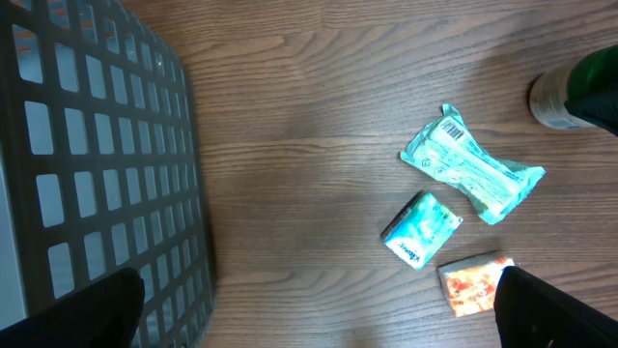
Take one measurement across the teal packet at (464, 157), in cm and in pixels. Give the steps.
Real size ≈ 12.4 cm
Edge pixels: (424, 127), (521, 200)
Apparent size = sqrt((521 - 424)^2 + (200 - 127)^2) = 121 px
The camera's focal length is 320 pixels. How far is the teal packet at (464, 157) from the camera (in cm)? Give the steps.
Depth = focal length * real size / apparent size = 320 * 12.4 / 121 = 32.8 cm
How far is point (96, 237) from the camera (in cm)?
17.7
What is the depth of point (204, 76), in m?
0.384
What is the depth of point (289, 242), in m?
0.387
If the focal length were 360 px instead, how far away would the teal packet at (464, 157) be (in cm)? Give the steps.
Depth = focal length * real size / apparent size = 360 * 12.4 / 121 = 36.9 cm
